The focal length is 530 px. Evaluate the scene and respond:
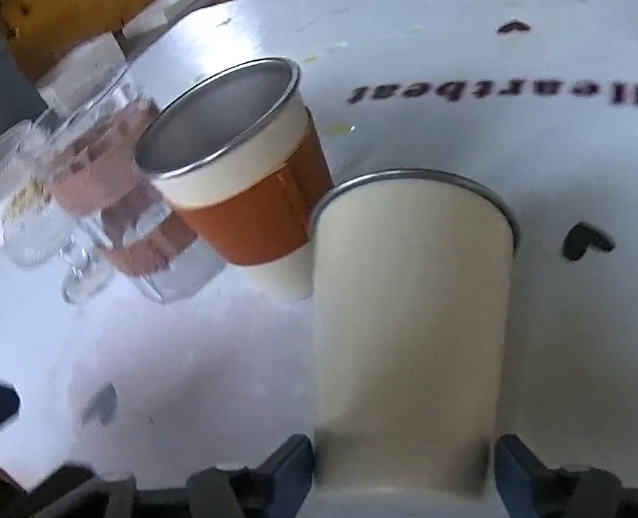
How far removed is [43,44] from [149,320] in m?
2.06

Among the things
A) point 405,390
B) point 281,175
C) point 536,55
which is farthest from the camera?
point 536,55

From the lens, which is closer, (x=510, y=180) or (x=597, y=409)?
(x=597, y=409)

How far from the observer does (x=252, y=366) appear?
0.25m

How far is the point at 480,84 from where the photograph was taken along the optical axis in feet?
1.11

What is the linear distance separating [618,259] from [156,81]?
1.941ft

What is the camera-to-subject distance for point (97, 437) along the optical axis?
0.870 feet

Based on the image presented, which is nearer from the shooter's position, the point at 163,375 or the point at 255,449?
the point at 255,449

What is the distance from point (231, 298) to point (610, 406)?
201 mm

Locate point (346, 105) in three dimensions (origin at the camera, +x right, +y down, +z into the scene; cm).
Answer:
(1.8, -11.6, 38.5)

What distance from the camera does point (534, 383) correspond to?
7.38 inches

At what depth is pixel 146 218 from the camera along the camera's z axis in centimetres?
26.9

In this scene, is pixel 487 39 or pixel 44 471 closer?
pixel 44 471

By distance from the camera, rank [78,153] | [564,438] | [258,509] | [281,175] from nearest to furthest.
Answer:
[258,509]
[564,438]
[281,175]
[78,153]

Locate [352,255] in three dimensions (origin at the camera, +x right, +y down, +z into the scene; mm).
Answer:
(9, -1, 142)

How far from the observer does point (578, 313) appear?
199 mm

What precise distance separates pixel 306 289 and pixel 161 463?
0.371ft

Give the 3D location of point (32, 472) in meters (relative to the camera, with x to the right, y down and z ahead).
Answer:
(-0.183, 0.122, 0.271)

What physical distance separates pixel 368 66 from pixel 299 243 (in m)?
0.24

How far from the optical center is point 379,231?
0.14 meters

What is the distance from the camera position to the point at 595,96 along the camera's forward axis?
287 mm

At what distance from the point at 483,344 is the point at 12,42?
7.291 feet

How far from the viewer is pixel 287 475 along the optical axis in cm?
10.7
